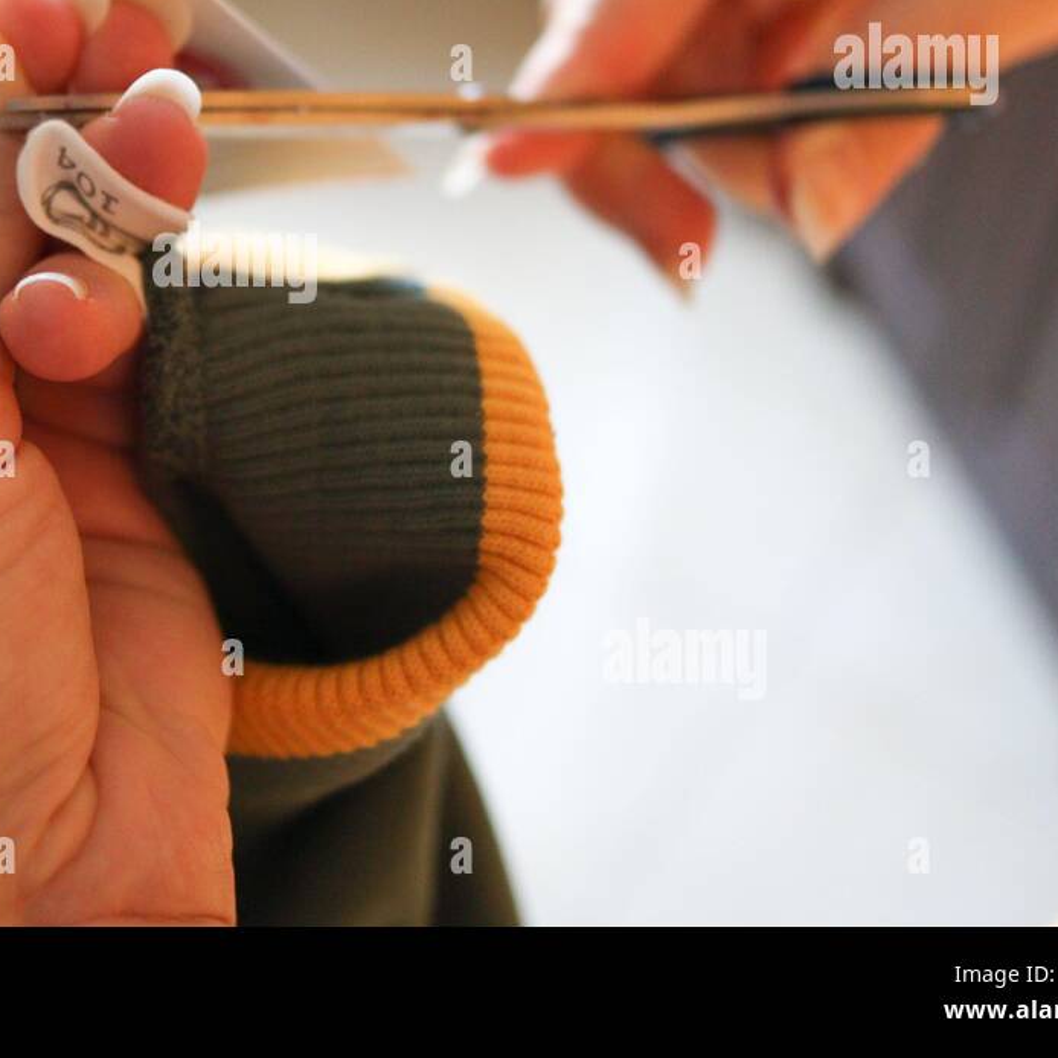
Please report the distance between the lens and the clothing tag at pixel <252, 70>. (in mm)
Answer:
318 millimeters.
What is the distance between the camera and the orange ribbed cuff at pixel <467, 622> in mm?
Answer:
289 millimeters.
Camera distance of point <296, 394> in mm?
Answer:
296 millimeters.
Would point <102, 842> be more than 100 millimeters from the camera in this shot? True or false?
Answer:
True.
